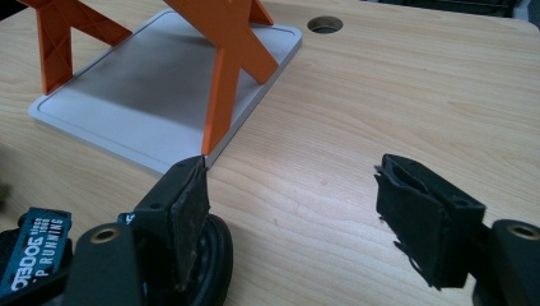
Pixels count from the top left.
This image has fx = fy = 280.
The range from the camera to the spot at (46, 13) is thirty centimetres.
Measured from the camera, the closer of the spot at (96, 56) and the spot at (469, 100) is the spot at (469, 100).
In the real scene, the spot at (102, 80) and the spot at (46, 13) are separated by eight centimetres, point to point.
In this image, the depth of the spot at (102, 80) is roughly thirty-four centimetres.
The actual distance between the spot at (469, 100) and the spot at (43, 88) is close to forty-seven centimetres.
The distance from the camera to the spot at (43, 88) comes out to thirty-three centimetres.
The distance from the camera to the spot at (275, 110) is twenty-nine centimetres.
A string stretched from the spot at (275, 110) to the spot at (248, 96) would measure three centimetres.
